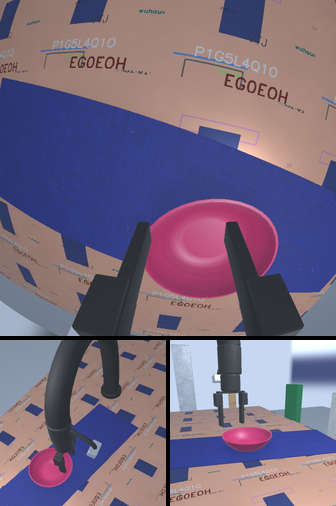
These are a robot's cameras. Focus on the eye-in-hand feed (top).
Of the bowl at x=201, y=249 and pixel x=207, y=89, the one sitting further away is the bowl at x=201, y=249.
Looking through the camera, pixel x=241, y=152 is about 7.5 in away.
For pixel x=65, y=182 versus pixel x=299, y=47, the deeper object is pixel x=65, y=182.
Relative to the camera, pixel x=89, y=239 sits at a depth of 9.8 in.
